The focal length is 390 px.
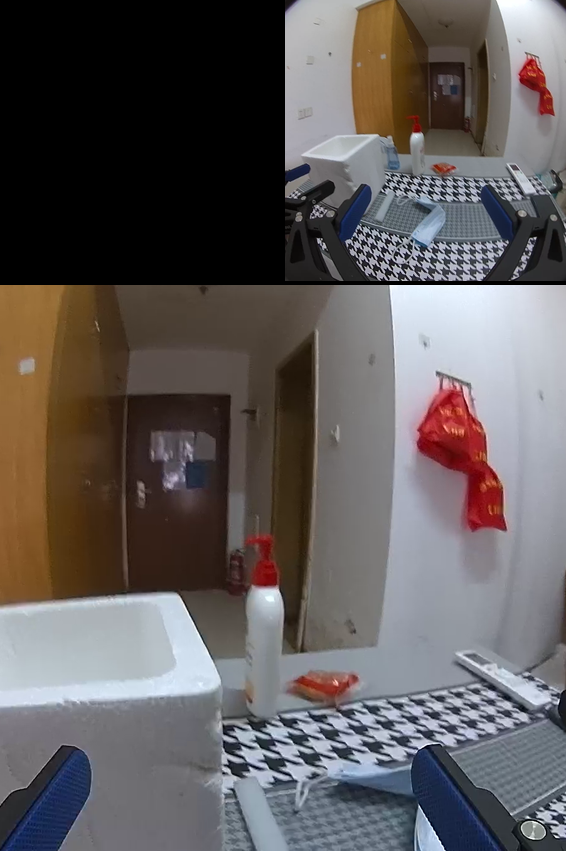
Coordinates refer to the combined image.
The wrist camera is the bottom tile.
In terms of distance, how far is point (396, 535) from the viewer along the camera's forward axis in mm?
1471

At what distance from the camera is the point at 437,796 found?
8.6 centimetres

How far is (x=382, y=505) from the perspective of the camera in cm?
151.1

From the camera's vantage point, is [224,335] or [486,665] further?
[224,335]

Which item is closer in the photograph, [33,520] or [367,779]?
[367,779]

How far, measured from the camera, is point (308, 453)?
2437mm

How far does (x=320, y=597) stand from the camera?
2121mm

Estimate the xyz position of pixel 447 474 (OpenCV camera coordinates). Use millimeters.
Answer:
(686, -409, 1489)

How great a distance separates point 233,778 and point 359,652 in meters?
0.355

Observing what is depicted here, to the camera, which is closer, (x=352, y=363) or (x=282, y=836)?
(x=282, y=836)

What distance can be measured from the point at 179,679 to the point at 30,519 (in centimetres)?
133.3

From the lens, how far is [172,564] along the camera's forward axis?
150.53 inches

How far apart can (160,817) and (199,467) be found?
3843mm

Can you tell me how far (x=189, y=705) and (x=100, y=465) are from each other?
251.5cm

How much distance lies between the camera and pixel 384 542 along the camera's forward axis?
1509 millimetres

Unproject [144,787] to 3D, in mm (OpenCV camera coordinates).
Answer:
(-65, 102, 152)

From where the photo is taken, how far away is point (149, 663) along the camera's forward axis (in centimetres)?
28.3

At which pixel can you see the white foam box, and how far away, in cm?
(58,731), 13.2 cm
